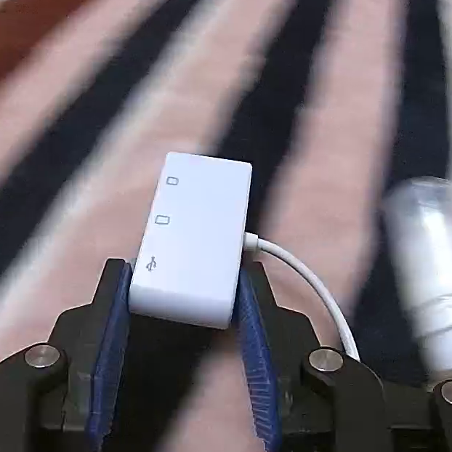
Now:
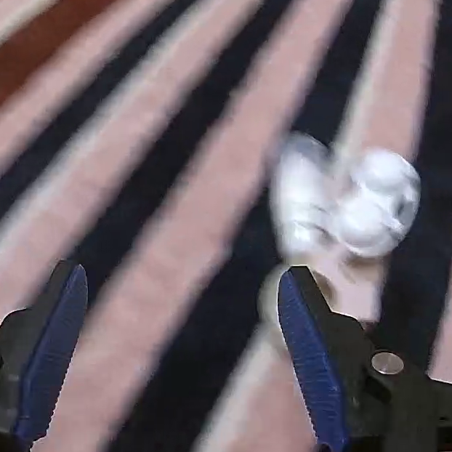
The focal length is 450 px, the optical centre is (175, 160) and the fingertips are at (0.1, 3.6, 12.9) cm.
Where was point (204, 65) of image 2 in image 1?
[248, 66]
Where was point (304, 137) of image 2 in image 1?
[414, 177]
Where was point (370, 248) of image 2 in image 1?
out of view
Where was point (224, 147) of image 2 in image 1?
[308, 193]
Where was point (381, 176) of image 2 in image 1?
out of view
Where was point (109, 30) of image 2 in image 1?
[103, 22]
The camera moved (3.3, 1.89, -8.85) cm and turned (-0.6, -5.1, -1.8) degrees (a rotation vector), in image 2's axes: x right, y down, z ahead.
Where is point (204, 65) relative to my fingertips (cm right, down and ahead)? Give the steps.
Match in image 1: (248, 66)
Lens distortion: small
Corrected for the turn = (248, 66) rotated by (0.6, 5.1, 1.8) degrees = (293, 62)
Shift in x = 293 - 204 = 89 px
Pixels from centre = 293 - 175 = 118 px
Depth = (focal length * move right - pixels from centre * move ahead) / shift = (450 * 3.3 - 118 * (-8.85)) / 89 = (1485 - (-1044.3)) / 89 = 2529.3 / 89 = 28.4 cm
Right of the camera = (x - centre x) * depth / focal length = (204 - 175) * 28.4 / 450 = 1.8 cm
Down from the camera = (y - centre y) * depth / focal length = (65 - 160) * 28.4 / 450 = -6.0 cm
From the fingertips = (right, down, depth) - fingertips = (1.8, -6.0, 28.4) - (0.1, 3.6, 12.9) = (1.7, -9.6, 15.5) cm
Between the fingers? no
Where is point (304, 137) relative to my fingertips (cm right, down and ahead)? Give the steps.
Match in image 1: (414, 177)
Lens distortion: too large to triangulate
Depth ≈ 23.0 cm
Right of the camera ≈ 6.8 cm
Down from the camera ≈ -1.2 cm
From the fingertips = (right, down, depth) - fingertips = (6.8, -1.2, 23.0) - (0.1, 3.6, 12.9) = (6.7, -4.8, 10.1) cm
Between the fingers? no
